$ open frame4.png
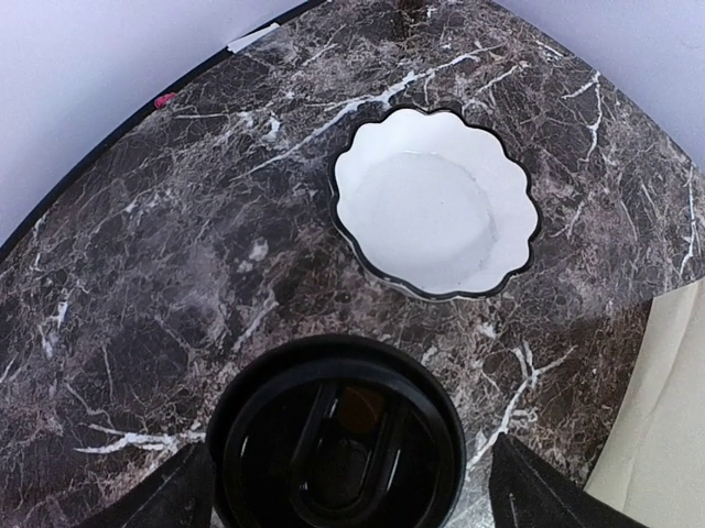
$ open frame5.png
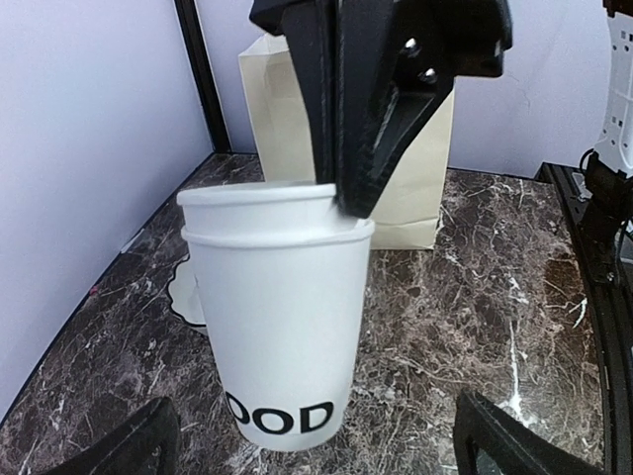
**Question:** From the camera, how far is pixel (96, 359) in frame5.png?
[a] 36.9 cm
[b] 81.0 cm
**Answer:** a

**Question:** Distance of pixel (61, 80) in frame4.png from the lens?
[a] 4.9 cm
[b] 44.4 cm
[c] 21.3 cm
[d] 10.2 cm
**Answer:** c

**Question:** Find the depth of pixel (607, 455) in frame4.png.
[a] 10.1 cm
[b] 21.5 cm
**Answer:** b

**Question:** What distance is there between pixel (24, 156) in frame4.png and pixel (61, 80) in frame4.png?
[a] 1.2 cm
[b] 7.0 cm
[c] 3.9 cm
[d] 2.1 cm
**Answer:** b

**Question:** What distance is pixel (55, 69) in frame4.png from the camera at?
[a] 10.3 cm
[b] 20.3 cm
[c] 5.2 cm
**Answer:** b

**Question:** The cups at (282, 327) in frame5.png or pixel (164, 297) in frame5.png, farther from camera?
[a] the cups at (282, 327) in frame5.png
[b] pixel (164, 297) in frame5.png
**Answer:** b

